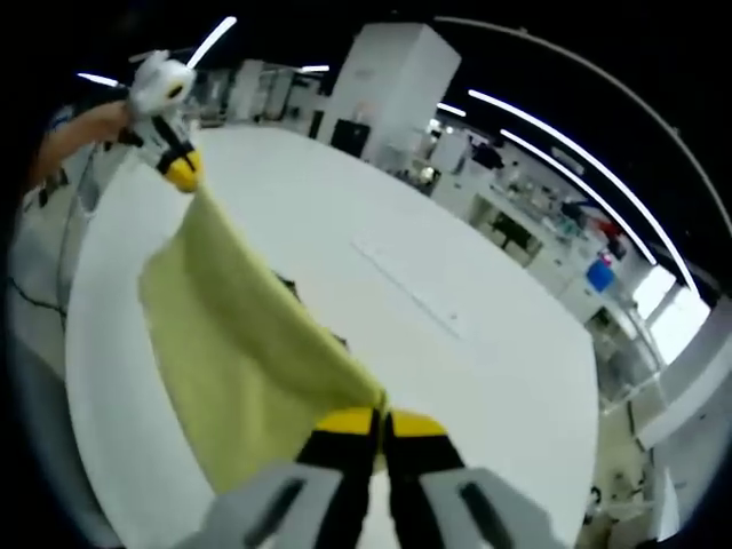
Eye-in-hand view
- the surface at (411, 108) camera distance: 222.7 cm
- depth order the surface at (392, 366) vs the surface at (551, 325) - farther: The surface at (551, 325)
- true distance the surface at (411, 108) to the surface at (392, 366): 307.7 cm
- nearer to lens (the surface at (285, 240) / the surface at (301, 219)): The surface at (285, 240)
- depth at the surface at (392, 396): 27.1 cm
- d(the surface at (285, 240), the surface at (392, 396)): 32.6 cm
